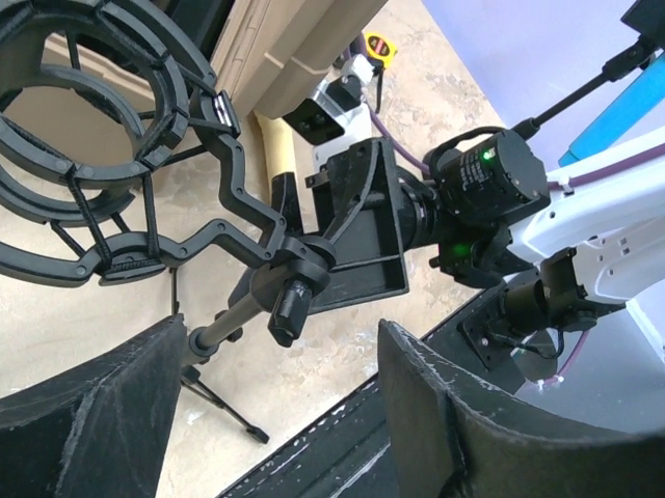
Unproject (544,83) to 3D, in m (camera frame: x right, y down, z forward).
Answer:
(0.353, -0.277, 0.765)

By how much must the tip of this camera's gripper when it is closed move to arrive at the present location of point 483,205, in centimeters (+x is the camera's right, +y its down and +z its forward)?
(12.5, -5.6, 18.0)

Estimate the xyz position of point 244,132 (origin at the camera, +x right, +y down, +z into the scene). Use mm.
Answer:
(-106, -140, 532)

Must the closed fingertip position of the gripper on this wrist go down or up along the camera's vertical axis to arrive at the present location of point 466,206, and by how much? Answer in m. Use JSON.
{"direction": "up", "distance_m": 0.056}

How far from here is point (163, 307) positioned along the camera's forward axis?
0.414 m

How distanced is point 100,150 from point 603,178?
41.0 cm

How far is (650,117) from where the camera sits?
67.5 cm

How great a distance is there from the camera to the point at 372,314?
20.80 inches

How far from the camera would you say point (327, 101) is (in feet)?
1.018

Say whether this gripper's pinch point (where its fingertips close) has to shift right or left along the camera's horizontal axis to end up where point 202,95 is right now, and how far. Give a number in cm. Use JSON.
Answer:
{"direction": "left", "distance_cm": 2.6}

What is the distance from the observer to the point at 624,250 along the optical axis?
451mm

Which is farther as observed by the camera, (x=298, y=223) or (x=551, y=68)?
(x=551, y=68)

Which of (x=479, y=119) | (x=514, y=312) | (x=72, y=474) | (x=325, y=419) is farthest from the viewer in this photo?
(x=479, y=119)

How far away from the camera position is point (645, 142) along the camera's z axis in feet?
1.063

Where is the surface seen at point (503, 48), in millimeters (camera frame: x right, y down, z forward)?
(295, -349, 792)

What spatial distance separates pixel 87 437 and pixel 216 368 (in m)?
0.360

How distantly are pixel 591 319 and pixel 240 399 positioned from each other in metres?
0.394

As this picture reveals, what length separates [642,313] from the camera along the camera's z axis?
2.558 feet

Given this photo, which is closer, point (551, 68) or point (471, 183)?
point (471, 183)

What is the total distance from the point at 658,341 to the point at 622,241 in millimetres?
454

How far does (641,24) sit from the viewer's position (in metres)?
0.451

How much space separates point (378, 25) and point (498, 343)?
53.8 centimetres

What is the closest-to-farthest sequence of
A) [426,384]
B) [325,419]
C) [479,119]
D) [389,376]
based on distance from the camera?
[426,384]
[389,376]
[325,419]
[479,119]

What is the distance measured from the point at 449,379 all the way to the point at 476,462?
2.8 centimetres

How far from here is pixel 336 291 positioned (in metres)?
0.269

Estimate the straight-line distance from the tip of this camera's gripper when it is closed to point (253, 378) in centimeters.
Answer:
30.9

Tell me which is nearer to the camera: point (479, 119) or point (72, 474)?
point (72, 474)
